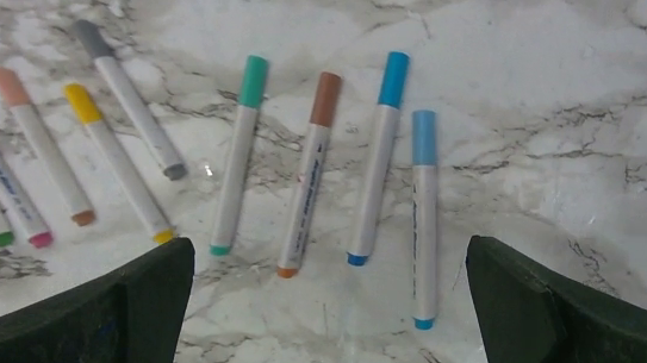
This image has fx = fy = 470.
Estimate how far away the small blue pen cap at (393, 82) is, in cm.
25.2
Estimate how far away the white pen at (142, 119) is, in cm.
31.1
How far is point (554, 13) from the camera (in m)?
0.25
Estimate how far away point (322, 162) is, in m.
0.28
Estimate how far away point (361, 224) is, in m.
0.27
